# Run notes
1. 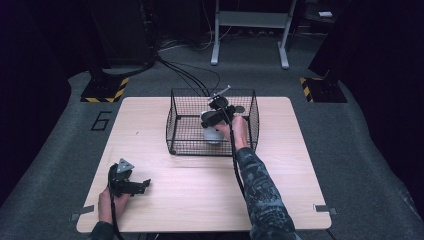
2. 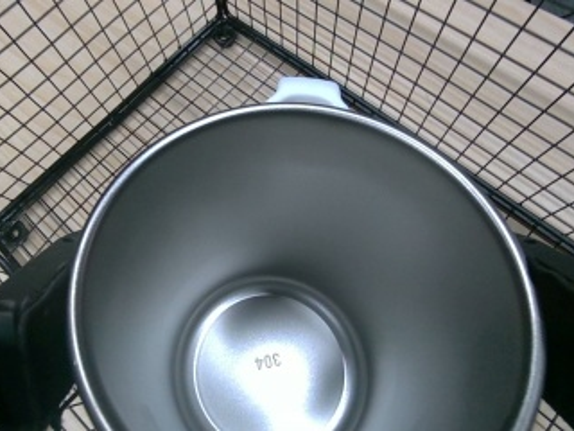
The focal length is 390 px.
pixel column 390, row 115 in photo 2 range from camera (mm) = 235
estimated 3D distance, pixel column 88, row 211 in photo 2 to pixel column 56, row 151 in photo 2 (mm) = 42
